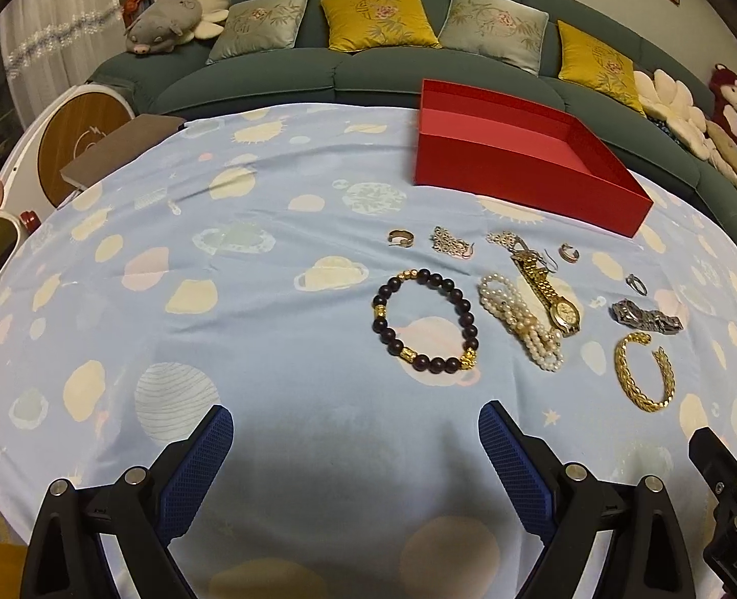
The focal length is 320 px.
Report the depth value at pixel (157, 243). Give it in mm. Roughly is fine. Answer: 219 mm, roughly.
quick q: pixel (309, 109) under 300 mm from the cam? Answer yes or no. Answer: No.
Tell me the distance between pixel (309, 109) and pixel (421, 242). Give it in mm. Roughly is fine. Answer: Roughly 313 mm in a straight line.
i need the depth for pixel (421, 242)
Give it in mm. Roughly is fine. Answer: I'd estimate 215 mm.
Does pixel (604, 439) lie beyond 70 mm of the camera? Answer yes or no. Answer: Yes.
Q: distance between pixel (604, 439) and pixel (472, 510) in mm? Roughly is fine. Answer: My estimate is 88 mm.
Less than 160 mm between the lens and pixel (300, 482)? Answer yes or no. Answer: Yes.
